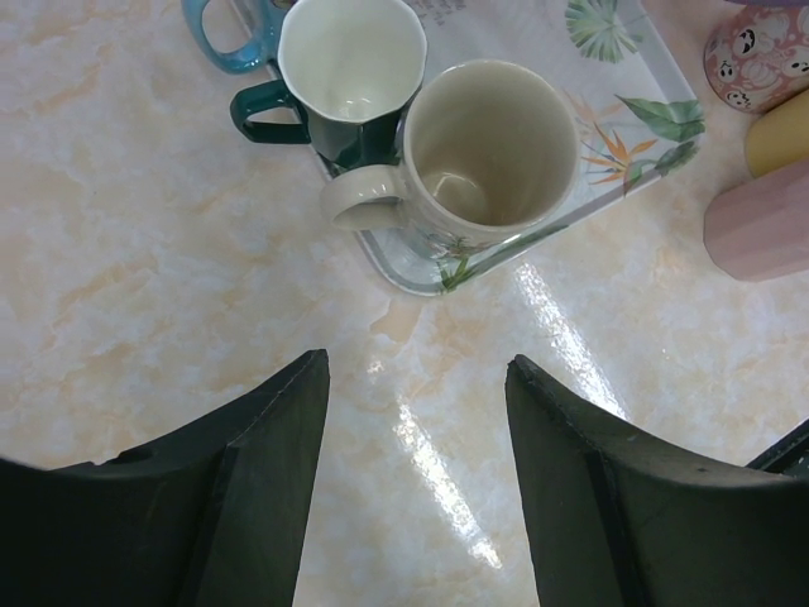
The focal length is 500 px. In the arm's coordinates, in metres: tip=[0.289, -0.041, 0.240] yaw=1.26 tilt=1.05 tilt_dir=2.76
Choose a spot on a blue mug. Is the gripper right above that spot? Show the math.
Blue mug: pixel (262, 47)
Where the gripper would land: (386, 381)
Error right in the picture: about -0.092 m
Error up in the picture: about 0.234 m
Picture right, in the arm's axes = (cos(yaw), sin(yaw)) = (cos(1.26), sin(1.26)) = (0.306, 0.952)
Picture up, in the arm's axes = (-sin(yaw), cos(yaw)) = (-0.952, 0.306)
Move = error right * picture right + error up * picture up = -0.092 * (0.306, 0.952) + 0.234 * (-0.952, 0.306) = (-0.251, -0.016) m
New position = tip + move = (0.289, -0.041) + (-0.251, -0.016) = (0.038, -0.057) m
Distance to move = sqrt((-0.251)^2 + (-0.016)^2) = 0.252 m
Lined up (within 0.02 m)? 0.252 >= 0.02, so no
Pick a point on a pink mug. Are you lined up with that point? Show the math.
Pink mug: pixel (756, 53)
Where the gripper would land: (386, 381)
Error right in the picture: about 0.291 m
Error up in the picture: about 0.255 m
Picture right, in the arm's axes = (cos(yaw), sin(yaw)) = (cos(1.26), sin(1.26)) = (0.306, 0.952)
Picture up, in the arm's axes = (-sin(yaw), cos(yaw)) = (-0.952, 0.306)
Move = error right * picture right + error up * picture up = 0.291 * (0.306, 0.952) + 0.255 * (-0.952, 0.306) = (-0.154, 0.355) m
New position = tip + move = (0.289, -0.041) + (-0.154, 0.355) = (0.135, 0.314) m
Distance to move = sqrt((-0.154)^2 + 0.355^2) = 0.387 m
Lined up (within 0.02 m)? 0.387 >= 0.02, so no
